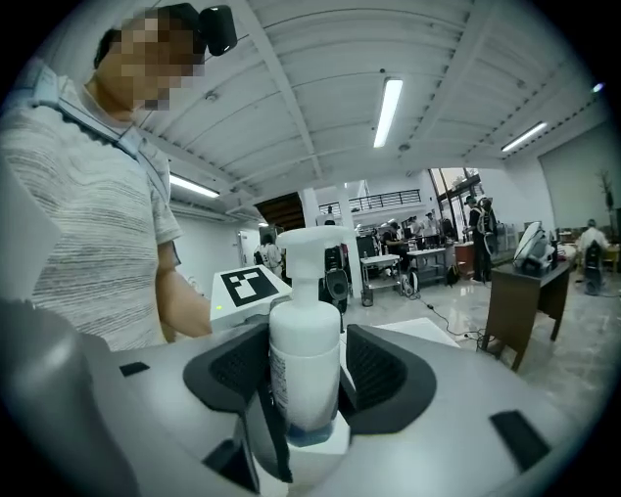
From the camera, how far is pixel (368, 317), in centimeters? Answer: about 204.1 centimeters
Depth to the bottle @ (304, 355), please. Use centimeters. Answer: about 7.5 centimeters
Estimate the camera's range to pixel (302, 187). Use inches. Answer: about 129.9 inches
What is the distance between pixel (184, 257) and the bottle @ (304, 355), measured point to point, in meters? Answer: about 3.985 meters
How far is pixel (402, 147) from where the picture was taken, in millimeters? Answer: about 1879 millimeters
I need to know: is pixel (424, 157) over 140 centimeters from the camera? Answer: yes
